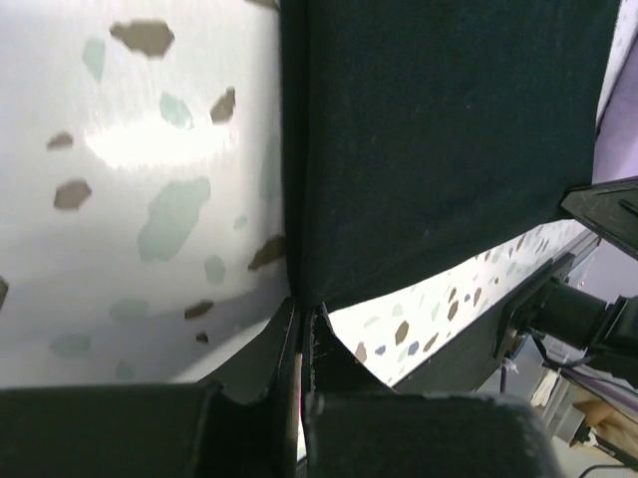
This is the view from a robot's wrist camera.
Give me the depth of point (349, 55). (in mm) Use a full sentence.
The depth of point (349, 55) is 123 mm.

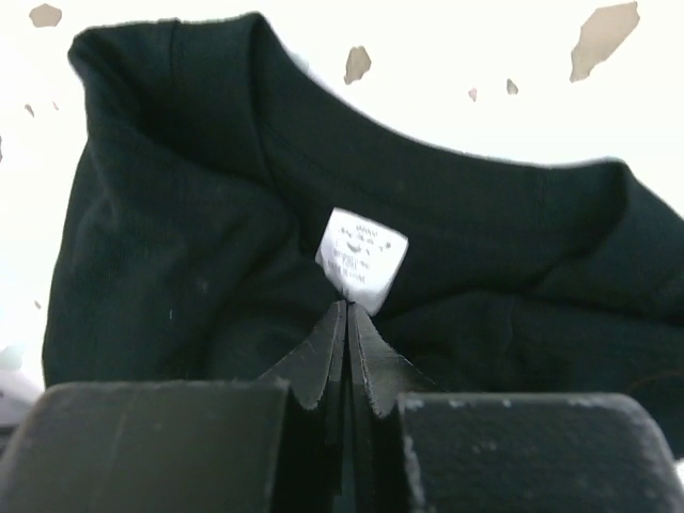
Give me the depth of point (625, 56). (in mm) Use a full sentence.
The depth of point (625, 56) is 124 mm.

